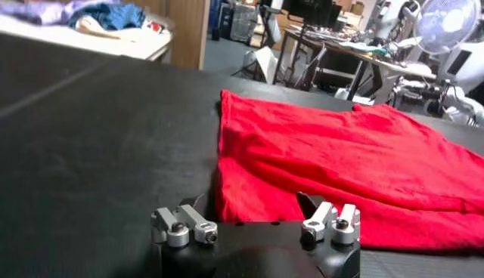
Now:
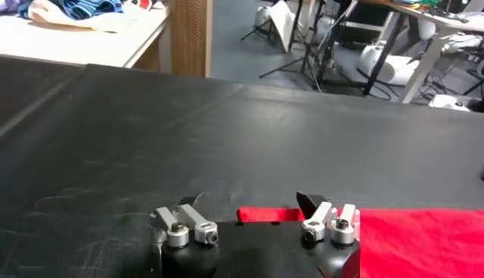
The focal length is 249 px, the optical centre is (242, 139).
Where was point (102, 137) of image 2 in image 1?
[134, 84]
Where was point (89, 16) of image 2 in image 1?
[118, 30]
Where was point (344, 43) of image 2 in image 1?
[321, 86]
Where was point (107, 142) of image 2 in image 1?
[137, 87]
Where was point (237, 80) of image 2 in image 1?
hidden
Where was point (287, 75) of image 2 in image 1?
hidden
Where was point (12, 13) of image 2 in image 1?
[63, 24]
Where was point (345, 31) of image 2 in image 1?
[322, 77]
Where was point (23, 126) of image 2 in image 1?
[87, 75]
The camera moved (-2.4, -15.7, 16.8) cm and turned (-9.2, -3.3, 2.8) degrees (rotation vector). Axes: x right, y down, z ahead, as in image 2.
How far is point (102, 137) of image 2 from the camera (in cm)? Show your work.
Same point in image 1: (134, 84)
Lens distortion: small
With the camera's turn undone = (134, 84) rotated by (9.2, 3.3, -2.8) degrees = (142, 47)
Disparity in y = 47 - 137 = -90 px
Pixels from centre = 47 - 139 = -92 px
Depth = (focal length * move down - pixels from centre * move ahead) / disparity = (249 * (-15.7) - (-92) * 16.8) / (-90) = (-3909.3 - (-1545.6)) / (-90) = -2363.7 / (-90) = 26.3 cm
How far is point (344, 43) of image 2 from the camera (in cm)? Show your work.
Same point in image 1: (321, 86)
Lens distortion: small
With the camera's turn undone = (321, 86) rotated by (9.2, 3.3, -2.8) degrees = (338, 36)
Disparity in y = 36 - 43 = -7 px, too small to triangulate
Depth by eye ≈ 343.8 cm
